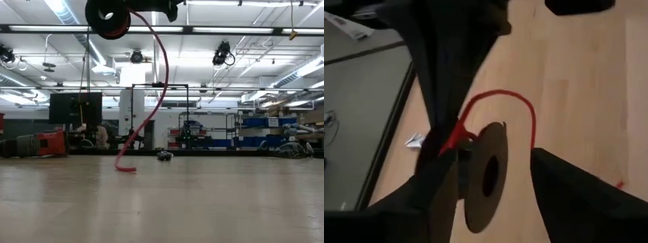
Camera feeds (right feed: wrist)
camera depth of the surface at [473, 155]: 14.1 centimetres
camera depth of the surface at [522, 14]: 56.0 centimetres
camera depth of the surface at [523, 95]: 46.4 centimetres
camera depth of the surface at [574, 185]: 7.4 centimetres
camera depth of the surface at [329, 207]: 172.7 centimetres
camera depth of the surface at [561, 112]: 41.6 centimetres
